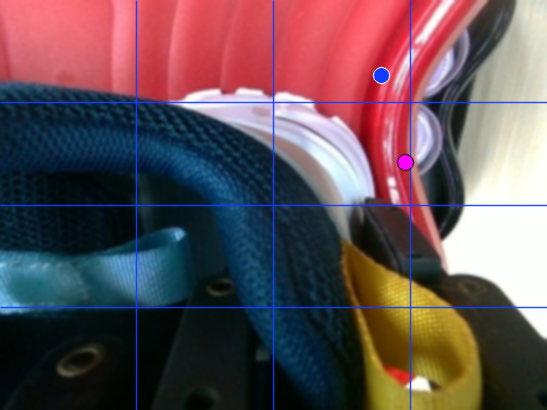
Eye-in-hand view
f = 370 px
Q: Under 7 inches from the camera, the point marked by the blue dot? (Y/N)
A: Y.
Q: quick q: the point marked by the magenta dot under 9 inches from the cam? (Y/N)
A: Y.
